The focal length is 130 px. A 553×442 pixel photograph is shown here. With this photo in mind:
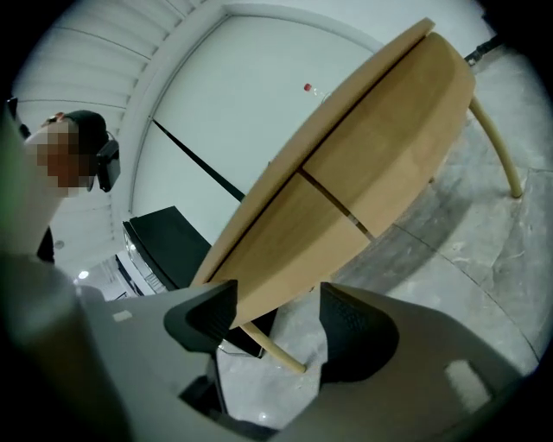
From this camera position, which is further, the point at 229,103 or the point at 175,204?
the point at 175,204

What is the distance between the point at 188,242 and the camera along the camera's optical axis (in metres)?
0.71

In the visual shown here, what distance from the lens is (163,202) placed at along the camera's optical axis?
1.34 meters

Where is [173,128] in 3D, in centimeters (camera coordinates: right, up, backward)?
(-122.0, 103.1, -109.0)

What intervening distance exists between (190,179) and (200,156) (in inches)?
10.26

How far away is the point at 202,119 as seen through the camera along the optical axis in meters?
1.01

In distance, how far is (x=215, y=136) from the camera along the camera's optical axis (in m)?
1.04

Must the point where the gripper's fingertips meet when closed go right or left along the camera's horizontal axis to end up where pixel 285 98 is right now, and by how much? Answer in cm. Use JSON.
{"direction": "right", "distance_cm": 6.4}

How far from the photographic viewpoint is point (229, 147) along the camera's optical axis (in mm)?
1056

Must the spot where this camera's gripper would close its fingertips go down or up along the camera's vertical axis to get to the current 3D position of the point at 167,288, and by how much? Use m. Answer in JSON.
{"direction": "down", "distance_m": 0.303}

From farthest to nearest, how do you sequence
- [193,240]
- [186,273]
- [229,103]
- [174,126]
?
1. [174,126]
2. [229,103]
3. [193,240]
4. [186,273]

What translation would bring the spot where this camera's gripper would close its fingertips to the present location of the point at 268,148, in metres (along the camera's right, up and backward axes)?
(-0.076, 0.618, -0.889)

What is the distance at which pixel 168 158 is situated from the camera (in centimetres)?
115.7

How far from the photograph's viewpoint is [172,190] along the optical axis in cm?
125.6

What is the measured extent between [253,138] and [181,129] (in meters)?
0.92

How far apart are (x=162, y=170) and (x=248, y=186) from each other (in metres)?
1.16

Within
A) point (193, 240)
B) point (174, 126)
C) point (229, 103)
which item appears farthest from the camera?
point (174, 126)

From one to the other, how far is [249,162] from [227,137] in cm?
32.2

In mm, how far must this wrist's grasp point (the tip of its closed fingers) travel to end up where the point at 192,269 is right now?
726

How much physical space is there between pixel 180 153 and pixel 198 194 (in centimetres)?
51.6

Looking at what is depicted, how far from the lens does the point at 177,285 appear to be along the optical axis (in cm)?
50.0

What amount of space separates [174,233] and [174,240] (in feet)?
0.17

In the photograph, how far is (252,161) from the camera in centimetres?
105.9

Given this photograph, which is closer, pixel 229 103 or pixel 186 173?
pixel 229 103

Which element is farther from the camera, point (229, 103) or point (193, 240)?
point (229, 103)

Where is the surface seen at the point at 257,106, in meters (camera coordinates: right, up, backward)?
(-0.170, 0.919, -0.888)

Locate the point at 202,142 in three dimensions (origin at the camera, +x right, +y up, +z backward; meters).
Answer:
(-0.752, 0.744, -1.084)
